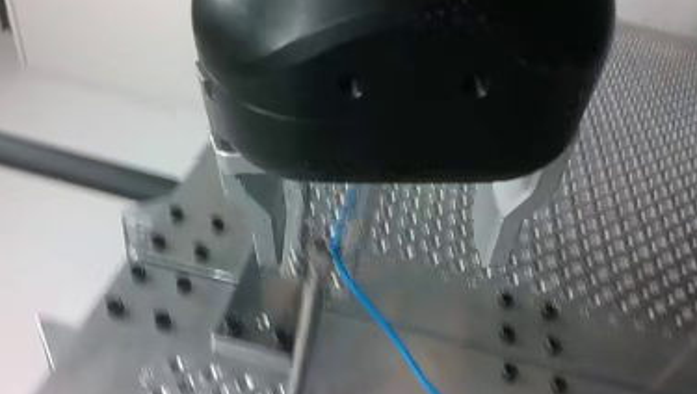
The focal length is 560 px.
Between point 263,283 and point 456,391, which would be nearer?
point 456,391

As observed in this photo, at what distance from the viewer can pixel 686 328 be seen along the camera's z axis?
1.335 feet

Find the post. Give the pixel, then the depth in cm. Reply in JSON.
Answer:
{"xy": [305, 324], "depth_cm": 25.3}

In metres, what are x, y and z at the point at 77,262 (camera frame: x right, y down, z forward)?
(-0.613, 0.149, 1.265)

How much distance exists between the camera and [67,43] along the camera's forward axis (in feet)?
5.592

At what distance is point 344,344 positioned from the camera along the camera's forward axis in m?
0.346

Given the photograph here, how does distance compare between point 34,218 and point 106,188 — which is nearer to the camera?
point 106,188

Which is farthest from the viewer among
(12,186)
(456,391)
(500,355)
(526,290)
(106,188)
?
(12,186)

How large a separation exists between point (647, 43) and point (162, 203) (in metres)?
0.758

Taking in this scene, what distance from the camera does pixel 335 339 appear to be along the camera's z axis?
34.8 cm

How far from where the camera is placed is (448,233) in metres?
0.444

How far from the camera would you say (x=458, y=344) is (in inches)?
14.21

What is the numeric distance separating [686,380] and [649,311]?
5.7 centimetres

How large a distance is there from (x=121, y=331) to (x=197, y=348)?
46 millimetres

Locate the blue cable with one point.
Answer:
[370,307]

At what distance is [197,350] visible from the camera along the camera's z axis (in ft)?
1.069

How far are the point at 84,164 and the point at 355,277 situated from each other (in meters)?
0.258

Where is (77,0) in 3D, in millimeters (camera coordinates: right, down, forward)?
(-769, -555, 1615)

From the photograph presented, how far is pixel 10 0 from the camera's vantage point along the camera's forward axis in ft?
5.409
